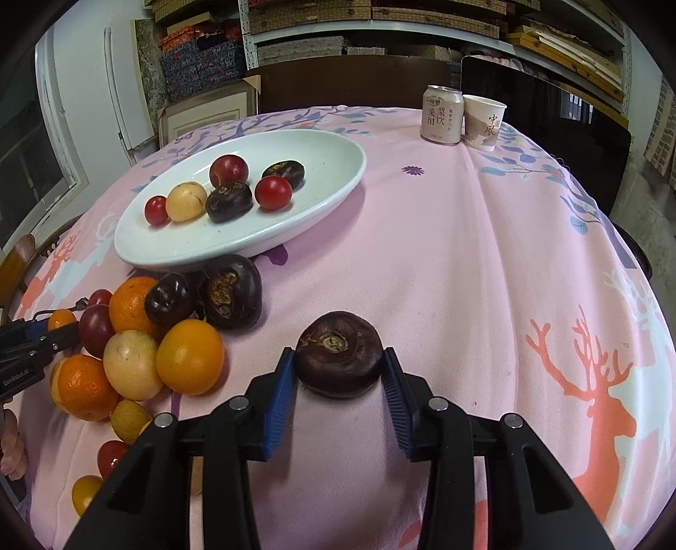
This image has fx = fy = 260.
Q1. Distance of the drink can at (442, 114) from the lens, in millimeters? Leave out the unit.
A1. 293

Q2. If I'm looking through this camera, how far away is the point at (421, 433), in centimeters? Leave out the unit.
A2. 6.6

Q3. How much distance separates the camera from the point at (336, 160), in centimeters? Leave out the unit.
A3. 24.5

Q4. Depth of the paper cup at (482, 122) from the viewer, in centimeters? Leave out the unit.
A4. 28.7

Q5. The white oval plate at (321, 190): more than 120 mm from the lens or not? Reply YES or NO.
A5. YES.

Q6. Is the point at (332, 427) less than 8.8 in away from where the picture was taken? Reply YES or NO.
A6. YES.

